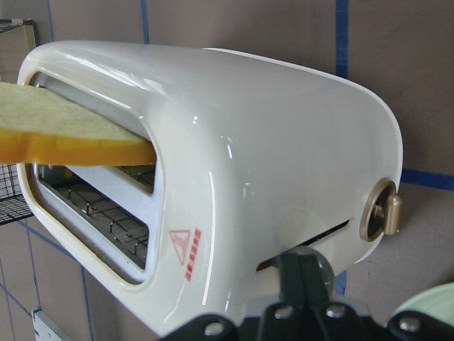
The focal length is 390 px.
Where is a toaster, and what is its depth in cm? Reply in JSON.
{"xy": [279, 153], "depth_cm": 16.5}
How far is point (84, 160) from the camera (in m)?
0.171
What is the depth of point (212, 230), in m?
0.152
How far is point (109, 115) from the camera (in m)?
0.202
